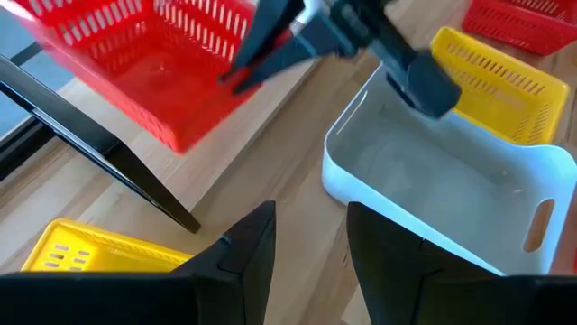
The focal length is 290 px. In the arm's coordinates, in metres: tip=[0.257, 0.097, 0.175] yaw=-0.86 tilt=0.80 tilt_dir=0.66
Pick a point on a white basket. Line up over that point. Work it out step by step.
White basket: at (460, 184)
Going straight down, the gripper lands at: (293, 271)
Error right in the picture ≈ 0.189 m
Error up in the picture ≈ 0.092 m
Picture right, in the arm's axes = (cos(yaw), sin(yaw)) = (cos(-0.86), sin(-0.86)) = (0.652, -0.758)
Picture up, in the arm's axes = (-sin(yaw), cos(yaw)) = (0.758, 0.652)
Move = error right · picture right + error up · picture up = 0.189 · (0.652, -0.758) + 0.092 · (0.758, 0.652) = (0.193, -0.083) m
Goal = tip + move = (0.257, 0.097) + (0.193, -0.083) = (0.450, 0.014) m
Distance to move = √(0.193² + (-0.083)²) = 0.210 m
Lined up before moving (within 0.02 m)? 0.210 ≥ 0.02, so no
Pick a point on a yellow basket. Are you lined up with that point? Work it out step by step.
Yellow basket: at (514, 97)
Going straight down, the gripper lands at: (293, 271)
Error right in the picture ≈ 0.274 m
Error up in the picture ≈ 0.199 m
Picture right, in the arm's axes = (cos(yaw), sin(yaw)) = (cos(-0.86), sin(-0.86)) = (0.652, -0.758)
Picture up, in the arm's axes = (-sin(yaw), cos(yaw)) = (0.758, 0.652)
Move = error right · picture right + error up · picture up = 0.274 · (0.652, -0.758) + 0.199 · (0.758, 0.652) = (0.329, -0.078) m
Goal = tip + move = (0.257, 0.097) + (0.329, -0.078) = (0.586, 0.019) m
Distance to move = √(0.329² + (-0.078)²) = 0.338 m
Lined up (within 0.02 m)? 0.338 ≥ 0.02, so no
